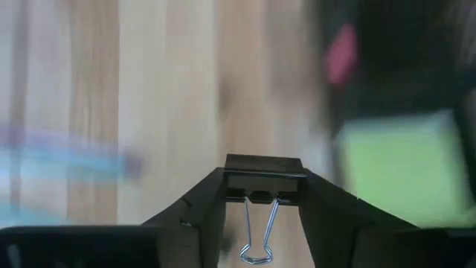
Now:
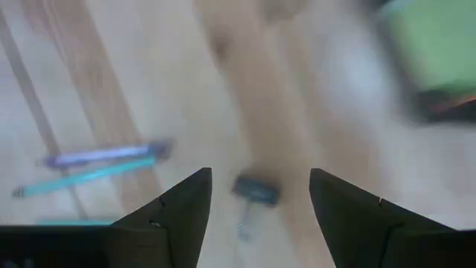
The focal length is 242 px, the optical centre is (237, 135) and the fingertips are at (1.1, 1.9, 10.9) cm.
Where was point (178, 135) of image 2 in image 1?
[157, 152]
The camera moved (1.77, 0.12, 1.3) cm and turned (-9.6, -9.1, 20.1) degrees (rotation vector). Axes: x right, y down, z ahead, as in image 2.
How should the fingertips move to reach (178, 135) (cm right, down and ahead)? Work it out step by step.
Match in image 1: (157, 152)
Lens distortion: small
Corrected for the turn = (157, 152) rotated by (9.6, 9.1, -20.1) degrees = (201, 131)
Parallax in x = 201 − 178 = 23 px
Pixels from centre = 201 − 237 = -36 px
Depth = (focal length × move right − pixels from centre × move ahead) / parallax = (242 × 1.77 − (-36) × 1.3) / 23 = (428.34 − (-46.8)) / 23 = 475.14 / 23 = 20.7 cm
Right of the camera = (x − centre x) × depth / focal length = (178 − 237) × 20.7 / 242 = -5.0 cm
Down from the camera = (y − centre y) × depth / focal length = (135 − 135) × 20.7 / 242 = 0.0 cm
Offset = (right, down, depth) − fingertips = (-5.0, 0.0, 20.7) − (1.1, 1.9, 10.9) = (-6.1, -1.9, 9.8) cm
Between the fingers? no
